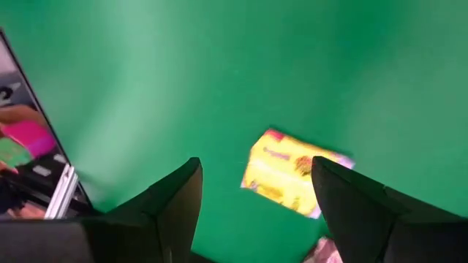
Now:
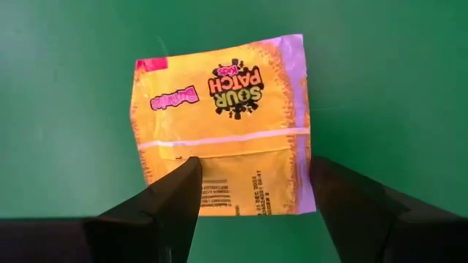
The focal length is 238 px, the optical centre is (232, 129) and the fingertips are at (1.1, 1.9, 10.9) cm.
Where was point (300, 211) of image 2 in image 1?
[310, 217]
